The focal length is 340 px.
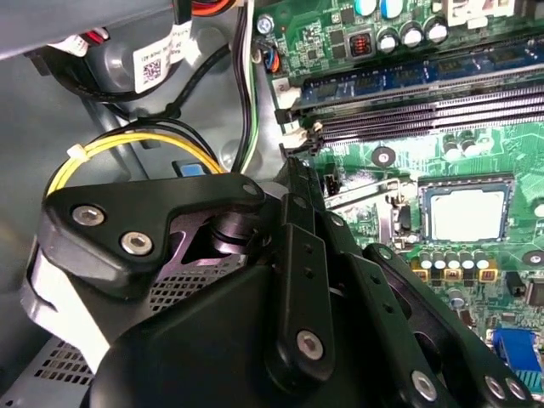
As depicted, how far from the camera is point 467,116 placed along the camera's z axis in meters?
0.146

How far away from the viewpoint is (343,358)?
74 millimetres

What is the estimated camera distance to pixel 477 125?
148 mm

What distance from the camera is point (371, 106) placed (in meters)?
0.159

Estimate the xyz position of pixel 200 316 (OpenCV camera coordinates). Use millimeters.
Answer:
(-14, 22, 66)

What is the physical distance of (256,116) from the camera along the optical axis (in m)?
0.171

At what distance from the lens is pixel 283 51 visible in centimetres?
15.4

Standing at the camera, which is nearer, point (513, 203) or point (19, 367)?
point (19, 367)

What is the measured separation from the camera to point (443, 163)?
16.8 cm

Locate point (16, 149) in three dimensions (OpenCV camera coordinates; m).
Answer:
(-0.118, -0.025, 0.154)

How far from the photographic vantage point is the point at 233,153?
0.207 meters

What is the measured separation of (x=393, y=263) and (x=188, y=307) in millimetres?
78

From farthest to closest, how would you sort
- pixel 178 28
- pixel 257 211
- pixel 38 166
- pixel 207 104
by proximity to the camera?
pixel 207 104, pixel 38 166, pixel 257 211, pixel 178 28

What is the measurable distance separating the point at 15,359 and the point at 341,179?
0.574 ft

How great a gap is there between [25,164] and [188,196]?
113 millimetres

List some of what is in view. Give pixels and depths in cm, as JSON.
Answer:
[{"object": "cpu", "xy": [465, 213], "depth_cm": 17.3}]

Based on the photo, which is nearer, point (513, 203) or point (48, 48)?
point (48, 48)

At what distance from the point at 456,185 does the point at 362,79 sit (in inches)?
3.06
